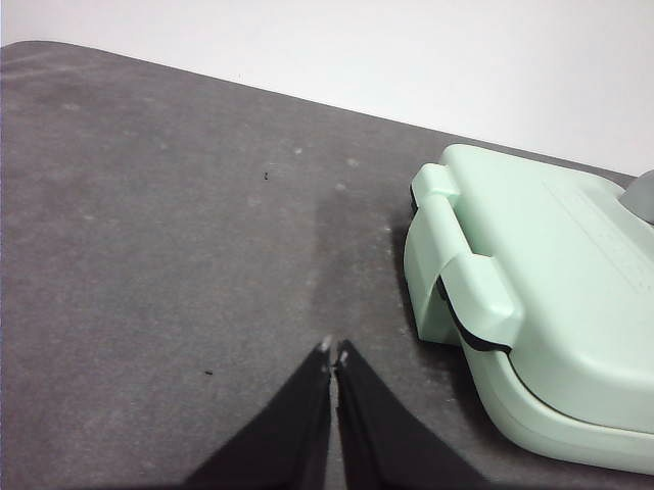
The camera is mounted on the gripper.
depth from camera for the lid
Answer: 259 millimeters
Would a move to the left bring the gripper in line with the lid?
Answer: No
